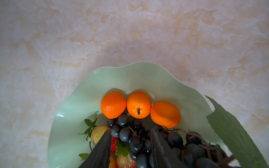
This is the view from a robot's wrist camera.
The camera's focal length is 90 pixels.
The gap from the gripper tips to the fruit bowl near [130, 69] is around 72 mm.
